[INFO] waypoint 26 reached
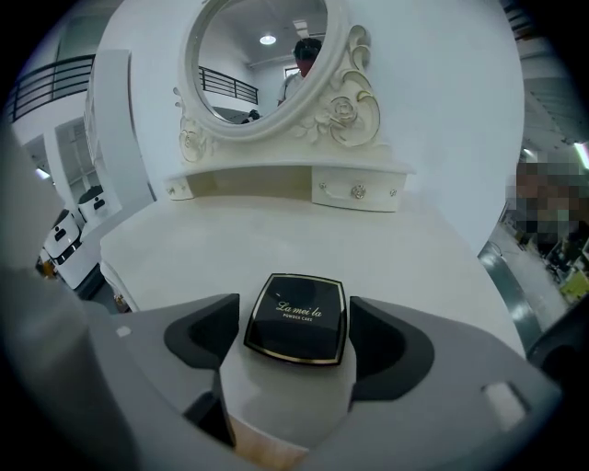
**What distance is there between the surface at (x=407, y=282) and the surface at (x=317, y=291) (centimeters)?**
11.4 cm

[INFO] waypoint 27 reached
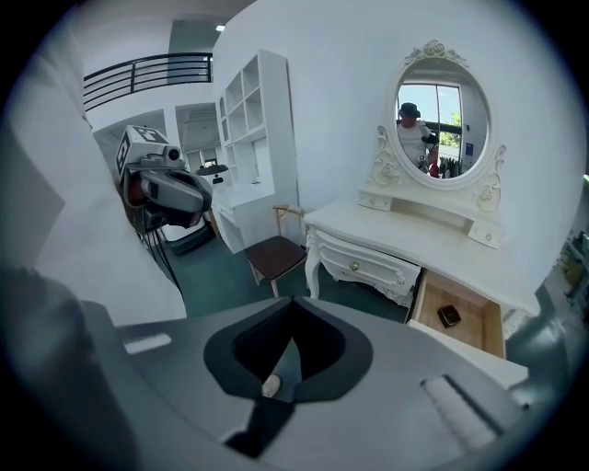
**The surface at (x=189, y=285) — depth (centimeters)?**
131.1 cm

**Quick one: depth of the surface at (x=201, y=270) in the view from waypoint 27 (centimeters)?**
152.4 cm

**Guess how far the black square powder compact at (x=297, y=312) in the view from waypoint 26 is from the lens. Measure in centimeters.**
9.5 cm

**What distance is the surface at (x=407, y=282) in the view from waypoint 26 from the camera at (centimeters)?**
12.9 cm

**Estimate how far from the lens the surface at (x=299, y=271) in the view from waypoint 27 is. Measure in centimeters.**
141.3 cm

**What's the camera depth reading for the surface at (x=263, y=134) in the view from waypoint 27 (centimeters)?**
114.1 cm

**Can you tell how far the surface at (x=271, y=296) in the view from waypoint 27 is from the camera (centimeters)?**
117.9 cm

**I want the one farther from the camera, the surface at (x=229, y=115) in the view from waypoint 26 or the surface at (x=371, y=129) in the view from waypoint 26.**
the surface at (x=229, y=115) in the view from waypoint 26

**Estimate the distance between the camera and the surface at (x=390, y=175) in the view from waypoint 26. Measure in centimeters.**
21.1 cm

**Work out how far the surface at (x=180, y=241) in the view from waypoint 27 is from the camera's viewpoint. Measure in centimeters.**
174.4 cm

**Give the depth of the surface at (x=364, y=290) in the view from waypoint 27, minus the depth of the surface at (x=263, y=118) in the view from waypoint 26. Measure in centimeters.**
81.5 cm

